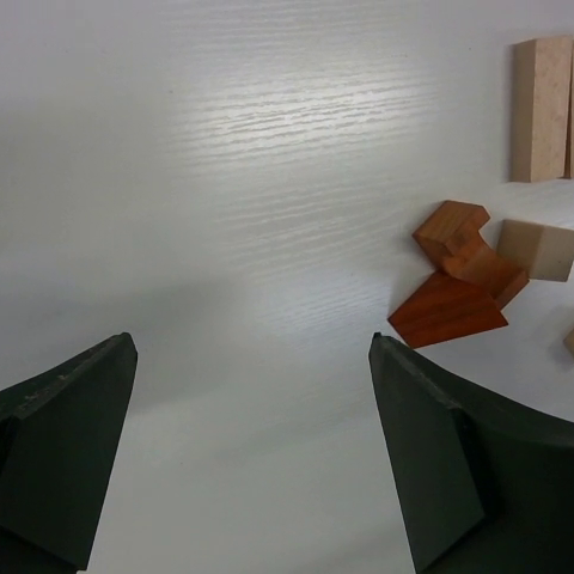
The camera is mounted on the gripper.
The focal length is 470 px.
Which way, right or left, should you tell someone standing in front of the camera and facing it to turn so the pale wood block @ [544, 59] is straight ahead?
left

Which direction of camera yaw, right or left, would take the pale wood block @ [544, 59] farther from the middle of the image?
left

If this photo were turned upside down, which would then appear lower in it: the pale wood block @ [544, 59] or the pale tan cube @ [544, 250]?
the pale wood block

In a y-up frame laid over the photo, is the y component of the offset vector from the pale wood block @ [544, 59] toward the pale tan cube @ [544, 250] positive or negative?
negative

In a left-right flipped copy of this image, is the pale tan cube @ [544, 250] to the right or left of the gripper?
left

